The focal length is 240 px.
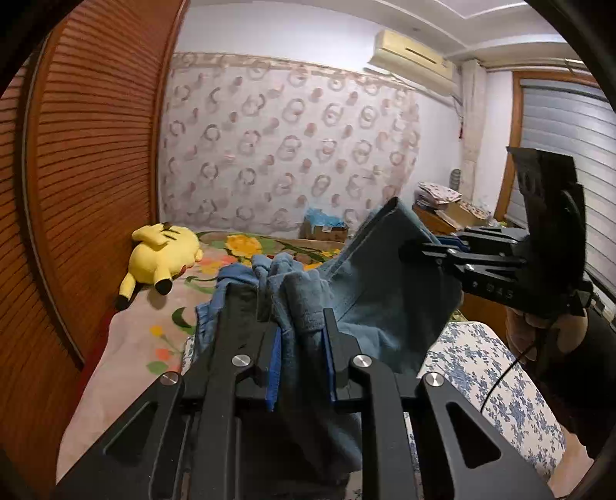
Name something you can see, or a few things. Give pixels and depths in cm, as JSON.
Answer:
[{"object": "yellow plush toy", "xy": [162, 254], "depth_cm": 70.2}, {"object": "blue pants", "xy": [389, 292], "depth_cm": 16.0}]

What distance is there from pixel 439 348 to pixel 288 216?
1709 millimetres

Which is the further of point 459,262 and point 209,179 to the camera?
point 209,179

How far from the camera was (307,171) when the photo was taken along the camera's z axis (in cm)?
181.1

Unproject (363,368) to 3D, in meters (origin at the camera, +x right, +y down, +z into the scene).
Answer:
(0.020, 0.036, 0.070)

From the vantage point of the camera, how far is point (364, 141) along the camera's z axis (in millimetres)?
1739

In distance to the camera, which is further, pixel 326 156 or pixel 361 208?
pixel 361 208

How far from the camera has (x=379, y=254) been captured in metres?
0.163

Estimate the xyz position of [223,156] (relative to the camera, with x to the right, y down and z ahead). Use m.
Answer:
(-0.600, -0.797, 1.659)

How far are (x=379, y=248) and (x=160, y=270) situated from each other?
2.309 ft

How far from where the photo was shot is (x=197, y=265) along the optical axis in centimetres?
89.2

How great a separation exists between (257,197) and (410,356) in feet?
6.020

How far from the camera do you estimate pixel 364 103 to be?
5.200 ft

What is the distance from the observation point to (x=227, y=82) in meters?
1.387

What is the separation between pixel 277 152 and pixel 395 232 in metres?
1.765

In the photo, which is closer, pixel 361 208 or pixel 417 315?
pixel 417 315

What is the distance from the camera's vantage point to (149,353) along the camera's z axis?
492 mm

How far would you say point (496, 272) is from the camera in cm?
11.6
